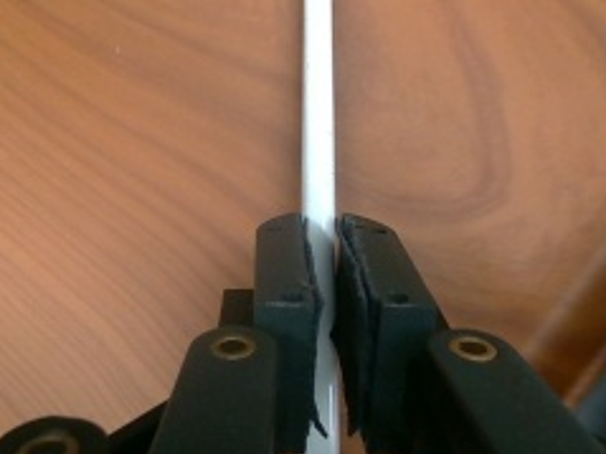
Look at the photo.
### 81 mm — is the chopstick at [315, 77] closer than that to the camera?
Nope

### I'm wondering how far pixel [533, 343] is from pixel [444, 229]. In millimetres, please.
Estimated: 30 mm.

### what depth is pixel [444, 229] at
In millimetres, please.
Approximately 122 mm.

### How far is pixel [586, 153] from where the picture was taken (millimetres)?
Close to 128 mm.

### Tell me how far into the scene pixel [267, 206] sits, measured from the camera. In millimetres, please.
About 120 mm.

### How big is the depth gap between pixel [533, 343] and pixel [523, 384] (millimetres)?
54 mm farther.

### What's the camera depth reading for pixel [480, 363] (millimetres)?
Around 69 mm.

